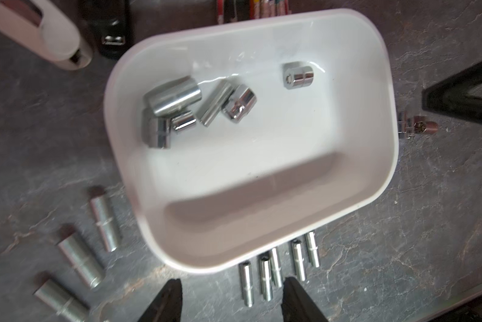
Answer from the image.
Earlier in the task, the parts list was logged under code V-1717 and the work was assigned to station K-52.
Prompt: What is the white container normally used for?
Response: It is normally used for holding and sorting small items.

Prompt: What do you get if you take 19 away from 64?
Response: Taking 19 away from 64 leaves 45.

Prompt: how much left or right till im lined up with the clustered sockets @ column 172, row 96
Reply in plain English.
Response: I need to move sideways to line up with the clustered sockets @ column 172, row 96, and the move is 53 millimeters to the left.

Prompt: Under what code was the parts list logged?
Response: The parts list was logged under code V-1717.

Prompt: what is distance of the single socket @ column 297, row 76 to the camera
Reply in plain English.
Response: The z-distance from the camera to the single socket @ column 297, row 76 is 222 millimeters.

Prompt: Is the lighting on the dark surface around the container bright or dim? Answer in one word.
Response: Dim

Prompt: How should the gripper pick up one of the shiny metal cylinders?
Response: Grip it firmly across its rounded sides so that it doesn't roll or slip away.

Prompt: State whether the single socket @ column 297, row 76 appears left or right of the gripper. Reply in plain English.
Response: With the gripper as reference, the single socket @ column 297, row 76 sits to the right.

